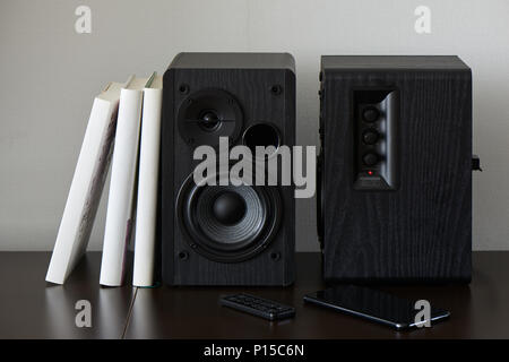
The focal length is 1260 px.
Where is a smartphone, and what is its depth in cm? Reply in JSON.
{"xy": [373, 306], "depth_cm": 130.4}
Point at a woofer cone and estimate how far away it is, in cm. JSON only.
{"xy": [226, 230], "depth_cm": 140.2}
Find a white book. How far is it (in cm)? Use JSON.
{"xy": [148, 186], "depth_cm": 140.1}
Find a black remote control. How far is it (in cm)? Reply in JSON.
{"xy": [258, 307], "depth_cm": 130.4}
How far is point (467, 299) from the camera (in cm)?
135.9
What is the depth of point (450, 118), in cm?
137.7
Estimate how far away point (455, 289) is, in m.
1.399
